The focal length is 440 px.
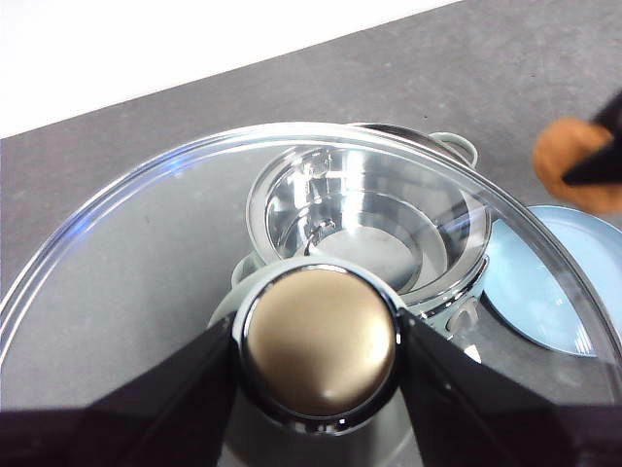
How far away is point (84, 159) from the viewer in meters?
0.707

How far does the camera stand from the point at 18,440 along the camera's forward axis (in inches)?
2.07

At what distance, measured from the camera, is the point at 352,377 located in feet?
0.337

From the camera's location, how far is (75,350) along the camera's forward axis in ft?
1.645

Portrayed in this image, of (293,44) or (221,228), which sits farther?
(293,44)

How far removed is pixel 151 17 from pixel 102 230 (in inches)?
13.84

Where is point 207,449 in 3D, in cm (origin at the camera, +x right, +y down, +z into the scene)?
(-2.4, 4.7, 9.7)

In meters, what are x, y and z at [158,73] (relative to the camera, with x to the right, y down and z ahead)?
(-0.281, -0.284, 0.783)

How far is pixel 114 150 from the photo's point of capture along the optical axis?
71.6 centimetres

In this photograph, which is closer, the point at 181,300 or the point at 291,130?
the point at 291,130

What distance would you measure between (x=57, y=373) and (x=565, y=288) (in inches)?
20.04

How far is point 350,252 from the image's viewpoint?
1.675 ft

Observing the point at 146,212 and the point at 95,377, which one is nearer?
the point at 95,377

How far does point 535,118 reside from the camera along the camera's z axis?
70.6cm

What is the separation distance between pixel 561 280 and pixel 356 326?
0.373 feet

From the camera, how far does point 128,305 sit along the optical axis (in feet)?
1.757

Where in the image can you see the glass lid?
(118, 273)

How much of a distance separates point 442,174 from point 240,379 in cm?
15.8
